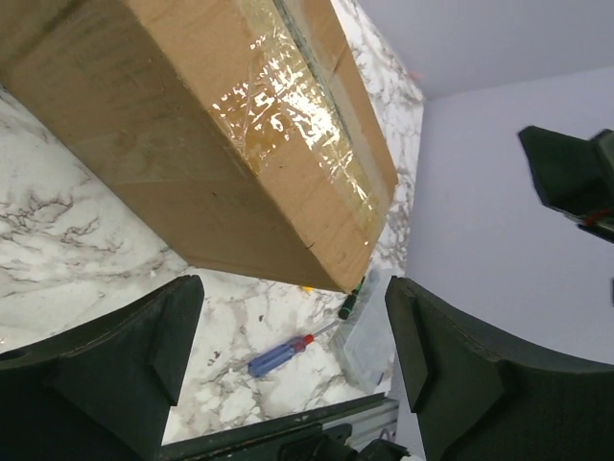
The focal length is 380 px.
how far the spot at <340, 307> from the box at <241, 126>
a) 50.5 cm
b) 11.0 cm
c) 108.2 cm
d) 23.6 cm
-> a) 50.5 cm
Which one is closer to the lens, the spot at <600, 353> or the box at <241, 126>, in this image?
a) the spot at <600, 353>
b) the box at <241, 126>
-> b) the box at <241, 126>
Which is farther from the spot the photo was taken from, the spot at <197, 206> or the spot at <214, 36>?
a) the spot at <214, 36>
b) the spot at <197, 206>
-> b) the spot at <197, 206>
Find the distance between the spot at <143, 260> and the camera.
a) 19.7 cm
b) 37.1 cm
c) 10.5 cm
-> b) 37.1 cm
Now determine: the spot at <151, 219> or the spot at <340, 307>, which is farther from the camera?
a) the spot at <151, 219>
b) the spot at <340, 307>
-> b) the spot at <340, 307>
